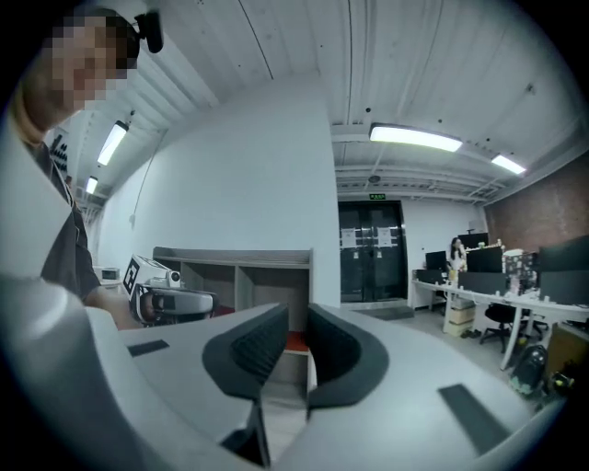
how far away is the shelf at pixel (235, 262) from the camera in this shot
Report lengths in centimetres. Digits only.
45.1

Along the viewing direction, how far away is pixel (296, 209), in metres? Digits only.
0.595

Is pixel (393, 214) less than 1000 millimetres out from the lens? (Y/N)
N.

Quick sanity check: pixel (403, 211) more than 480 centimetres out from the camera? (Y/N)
N.

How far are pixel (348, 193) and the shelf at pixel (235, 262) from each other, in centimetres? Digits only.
282.4

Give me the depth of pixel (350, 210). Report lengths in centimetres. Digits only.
325.1

